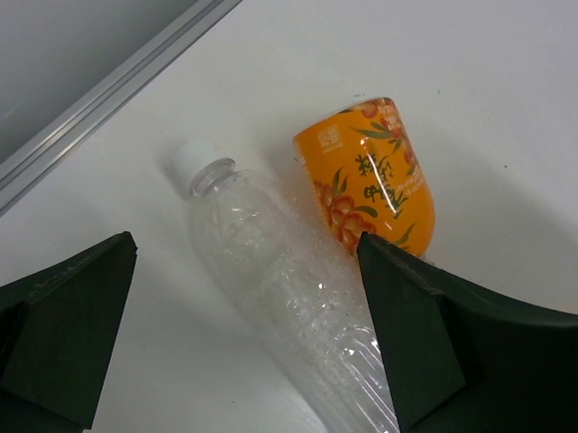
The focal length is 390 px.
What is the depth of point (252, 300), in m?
0.226
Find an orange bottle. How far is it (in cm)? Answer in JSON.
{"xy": [357, 156], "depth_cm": 20.1}
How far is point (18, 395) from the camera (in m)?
0.079
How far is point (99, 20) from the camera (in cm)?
35.1
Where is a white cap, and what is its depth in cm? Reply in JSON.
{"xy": [197, 153], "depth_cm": 22.3}
